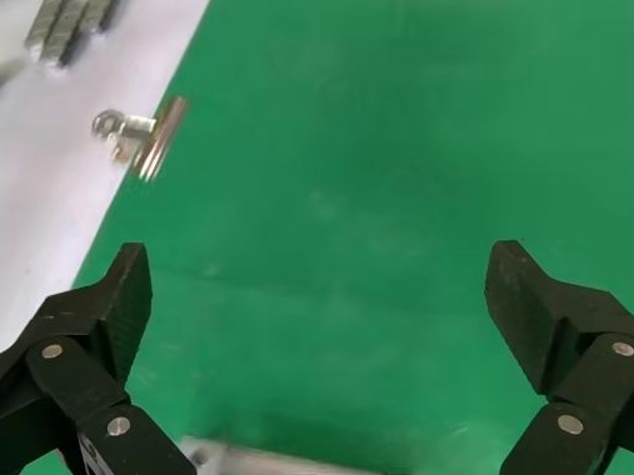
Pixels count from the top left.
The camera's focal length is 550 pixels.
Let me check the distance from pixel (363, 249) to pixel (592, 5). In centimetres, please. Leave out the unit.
27.6
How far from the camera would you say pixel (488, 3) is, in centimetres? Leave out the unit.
44.1
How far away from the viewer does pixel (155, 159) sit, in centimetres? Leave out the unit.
38.7
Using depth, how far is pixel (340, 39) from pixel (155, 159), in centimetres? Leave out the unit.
18.0
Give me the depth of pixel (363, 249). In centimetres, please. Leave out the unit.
33.2
